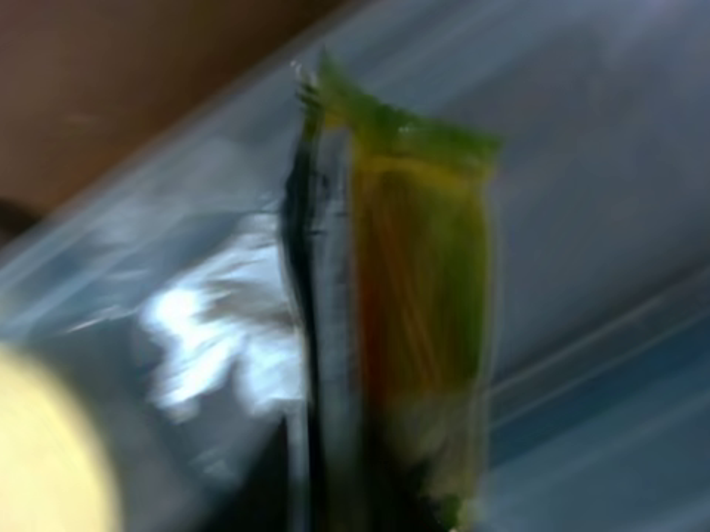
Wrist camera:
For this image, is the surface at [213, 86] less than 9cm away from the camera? no
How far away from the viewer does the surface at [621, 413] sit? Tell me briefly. I'd estimate 20.9cm.
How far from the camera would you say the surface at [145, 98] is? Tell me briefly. That's 21.3cm.
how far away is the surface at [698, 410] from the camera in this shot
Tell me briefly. It's about 20.8cm away.
